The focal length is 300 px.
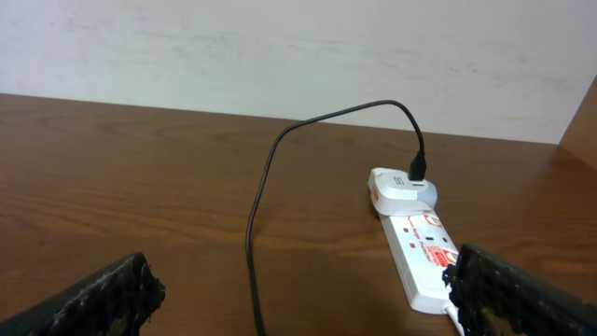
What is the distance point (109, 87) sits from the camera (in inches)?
23.08

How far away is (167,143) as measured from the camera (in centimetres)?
48.8

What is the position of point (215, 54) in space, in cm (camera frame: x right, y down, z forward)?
(-14.8, -20.6, 55.4)

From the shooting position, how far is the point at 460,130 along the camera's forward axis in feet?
2.050

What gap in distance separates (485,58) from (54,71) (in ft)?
2.658

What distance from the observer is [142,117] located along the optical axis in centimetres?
56.3

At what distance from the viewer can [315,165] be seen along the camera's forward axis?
0.470 m

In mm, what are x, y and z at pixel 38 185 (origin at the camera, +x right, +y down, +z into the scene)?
(-319, 23, 372)

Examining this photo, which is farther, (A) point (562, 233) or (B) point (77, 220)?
(A) point (562, 233)

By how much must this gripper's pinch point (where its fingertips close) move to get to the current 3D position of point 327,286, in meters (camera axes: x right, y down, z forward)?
(0.030, 0.077, 0.187)

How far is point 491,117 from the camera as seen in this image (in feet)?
1.997

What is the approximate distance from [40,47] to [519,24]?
0.858 meters

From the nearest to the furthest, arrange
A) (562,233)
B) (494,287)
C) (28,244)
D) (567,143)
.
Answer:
(494,287)
(28,244)
(562,233)
(567,143)

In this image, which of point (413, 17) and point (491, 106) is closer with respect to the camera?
point (413, 17)

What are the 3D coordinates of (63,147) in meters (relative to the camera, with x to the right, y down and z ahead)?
(-0.352, -0.030, 0.455)

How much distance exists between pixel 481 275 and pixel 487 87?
621mm

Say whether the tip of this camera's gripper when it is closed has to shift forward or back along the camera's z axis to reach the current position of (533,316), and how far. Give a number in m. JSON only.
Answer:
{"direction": "back", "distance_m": 0.032}

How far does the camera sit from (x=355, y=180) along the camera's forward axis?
1.461 ft

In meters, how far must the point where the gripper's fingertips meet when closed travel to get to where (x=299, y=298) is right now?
0.192

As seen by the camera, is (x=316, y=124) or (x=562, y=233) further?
(x=316, y=124)

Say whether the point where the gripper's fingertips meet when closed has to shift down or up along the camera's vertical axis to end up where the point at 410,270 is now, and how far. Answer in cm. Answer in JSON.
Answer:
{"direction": "down", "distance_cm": 6.1}

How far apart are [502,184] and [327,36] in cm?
38.1

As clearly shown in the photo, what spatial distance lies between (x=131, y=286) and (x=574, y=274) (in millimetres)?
436

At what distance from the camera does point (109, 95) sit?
1.948 ft

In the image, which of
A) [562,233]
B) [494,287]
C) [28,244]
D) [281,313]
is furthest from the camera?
[562,233]

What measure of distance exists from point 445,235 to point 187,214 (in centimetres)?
28.7

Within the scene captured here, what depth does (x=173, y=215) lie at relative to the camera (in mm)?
347
